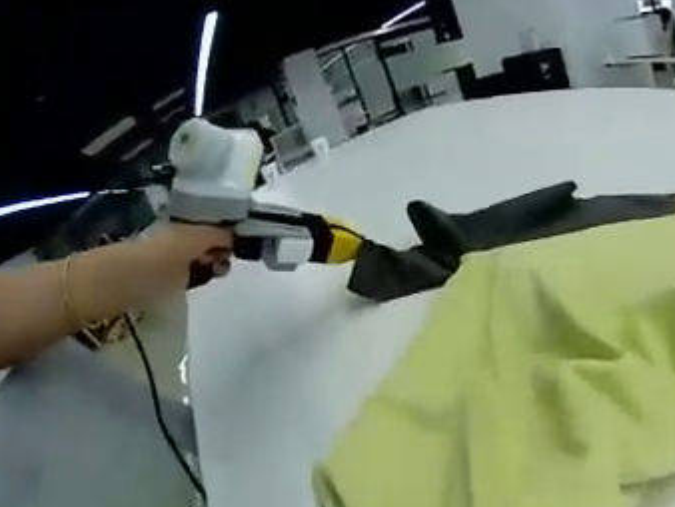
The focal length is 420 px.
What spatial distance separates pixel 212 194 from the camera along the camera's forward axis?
0.992 feet

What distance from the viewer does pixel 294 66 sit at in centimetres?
573.6

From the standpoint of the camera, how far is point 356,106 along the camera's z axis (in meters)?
6.120

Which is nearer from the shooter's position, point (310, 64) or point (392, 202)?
point (392, 202)

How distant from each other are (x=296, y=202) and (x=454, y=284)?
2.437 ft

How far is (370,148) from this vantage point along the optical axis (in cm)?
130.5

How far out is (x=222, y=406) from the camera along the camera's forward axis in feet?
1.118

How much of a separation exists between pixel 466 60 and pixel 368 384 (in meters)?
3.408

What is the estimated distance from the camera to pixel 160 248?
12.19 inches

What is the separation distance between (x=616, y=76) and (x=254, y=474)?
10.035ft

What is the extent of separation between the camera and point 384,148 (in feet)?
3.877

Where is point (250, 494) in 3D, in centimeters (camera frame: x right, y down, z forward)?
(-6.4, 14.1, 23.0)

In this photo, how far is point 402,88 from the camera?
5945mm

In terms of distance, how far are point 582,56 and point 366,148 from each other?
1.906 metres

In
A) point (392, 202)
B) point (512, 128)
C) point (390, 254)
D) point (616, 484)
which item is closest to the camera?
point (616, 484)

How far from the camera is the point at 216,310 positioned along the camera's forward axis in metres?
0.581

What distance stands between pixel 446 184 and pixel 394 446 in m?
0.462

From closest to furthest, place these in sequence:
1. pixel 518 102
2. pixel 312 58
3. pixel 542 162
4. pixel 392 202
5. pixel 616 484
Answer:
pixel 616 484 → pixel 542 162 → pixel 392 202 → pixel 518 102 → pixel 312 58

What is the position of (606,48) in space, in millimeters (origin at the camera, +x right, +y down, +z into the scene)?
(1584, -1532, 2208)

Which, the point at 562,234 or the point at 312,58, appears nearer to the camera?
the point at 562,234

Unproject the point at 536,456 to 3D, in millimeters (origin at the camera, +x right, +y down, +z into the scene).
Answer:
(77, 80, 138)

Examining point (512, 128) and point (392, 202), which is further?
point (512, 128)

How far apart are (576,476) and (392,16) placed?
6509 mm
